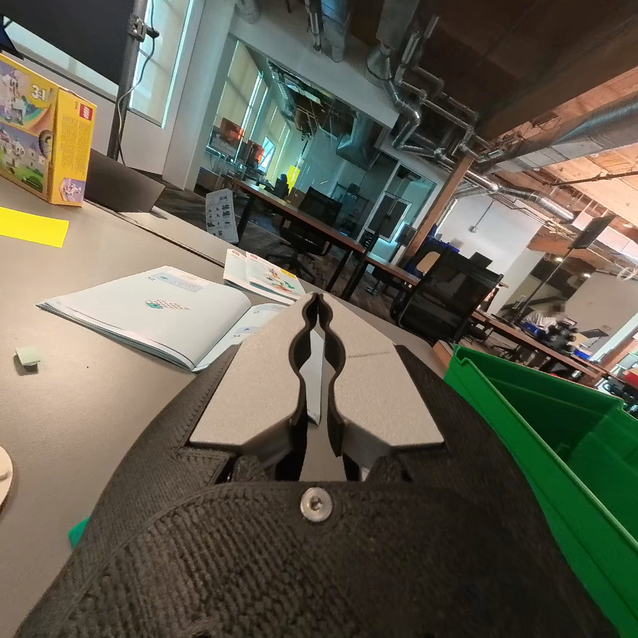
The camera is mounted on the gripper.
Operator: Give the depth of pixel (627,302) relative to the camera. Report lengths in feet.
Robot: around 16.2 feet
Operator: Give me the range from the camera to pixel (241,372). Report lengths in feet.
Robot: around 0.3 feet
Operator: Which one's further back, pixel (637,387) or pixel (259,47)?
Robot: pixel (259,47)
